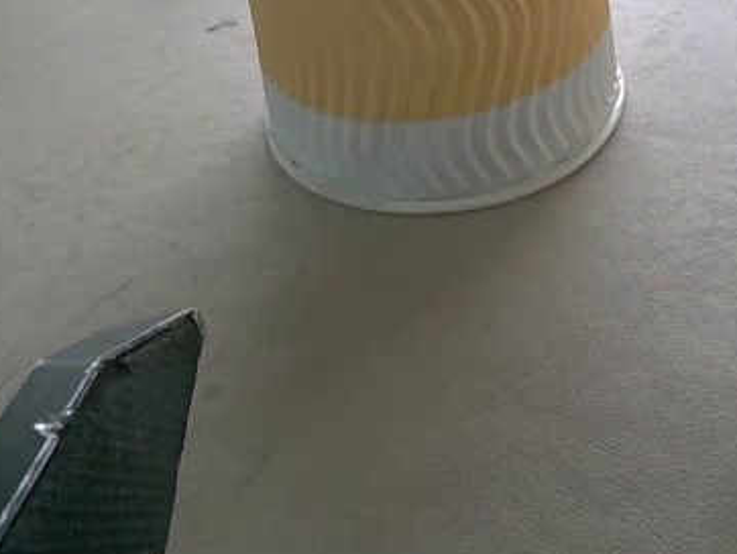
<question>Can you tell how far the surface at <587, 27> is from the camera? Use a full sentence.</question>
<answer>The range from the camera to the surface at <587, 27> is 144mm.</answer>
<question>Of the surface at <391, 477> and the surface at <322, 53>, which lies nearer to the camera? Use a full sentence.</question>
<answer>Of the surface at <391, 477> and the surface at <322, 53>, the camera is closer to the surface at <391, 477>.</answer>
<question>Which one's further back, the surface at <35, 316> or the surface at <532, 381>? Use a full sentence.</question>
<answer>Out of the surface at <35, 316> and the surface at <532, 381>, the one further from the camera is the surface at <35, 316>.</answer>
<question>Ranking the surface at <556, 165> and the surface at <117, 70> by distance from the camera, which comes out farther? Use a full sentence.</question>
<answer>Given the surface at <556, 165> and the surface at <117, 70>, the farther one from the lens is the surface at <117, 70>.</answer>
